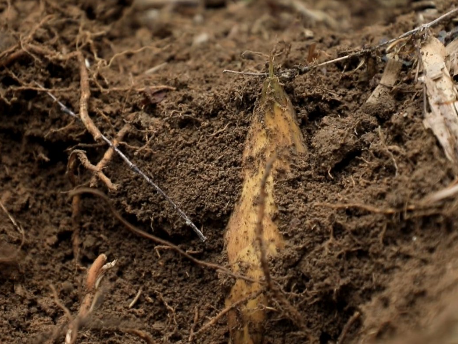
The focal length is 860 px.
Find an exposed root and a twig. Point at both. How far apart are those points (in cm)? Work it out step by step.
Exposed root: pixel (154, 237), depth ≈ 49.8 cm
Twig: pixel (367, 51), depth ≈ 51.0 cm
Offset across the image ≈ 16.6 cm
Depth offset = 51.0 - 49.8 = 1.2 cm
Total distance = sqrt(offset across the image^2 + depth offset^2) = sqrt(16.6^2 + 1.2^2) = 16.6 cm
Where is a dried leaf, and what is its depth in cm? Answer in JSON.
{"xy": [452, 117], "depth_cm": 45.6}
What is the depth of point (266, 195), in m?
0.477
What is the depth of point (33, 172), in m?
0.550
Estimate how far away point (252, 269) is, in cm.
47.1
